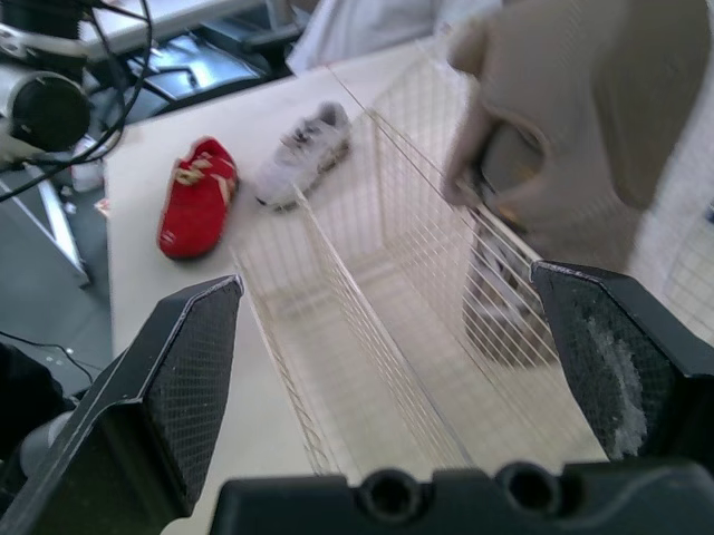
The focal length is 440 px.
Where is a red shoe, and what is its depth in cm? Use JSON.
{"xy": [204, 178], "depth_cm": 49.0}
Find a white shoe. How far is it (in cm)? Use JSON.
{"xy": [316, 145], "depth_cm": 51.5}
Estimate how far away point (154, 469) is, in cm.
6.3
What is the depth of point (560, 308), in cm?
9.1
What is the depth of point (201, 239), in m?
0.463
